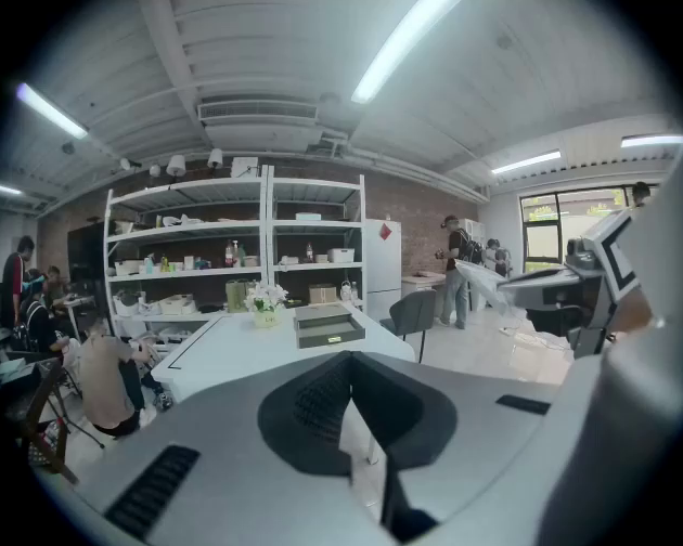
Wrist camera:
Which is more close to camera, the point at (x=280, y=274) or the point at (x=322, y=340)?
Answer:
The point at (x=322, y=340).
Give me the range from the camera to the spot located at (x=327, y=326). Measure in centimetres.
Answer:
67 centimetres.
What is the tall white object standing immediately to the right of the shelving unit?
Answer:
A refrigerator
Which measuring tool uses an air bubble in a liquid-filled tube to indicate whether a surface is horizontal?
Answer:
A spirit level
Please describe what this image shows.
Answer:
A wide-angle view past a robotic gripper shows a workshop-like room with a white table, tall white shelves filled with assorted items, and several people on both sides.
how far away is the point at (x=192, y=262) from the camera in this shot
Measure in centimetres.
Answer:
128 centimetres.
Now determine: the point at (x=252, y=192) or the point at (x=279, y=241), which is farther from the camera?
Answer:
The point at (x=279, y=241).
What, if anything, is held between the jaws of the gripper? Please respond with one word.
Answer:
Nothing
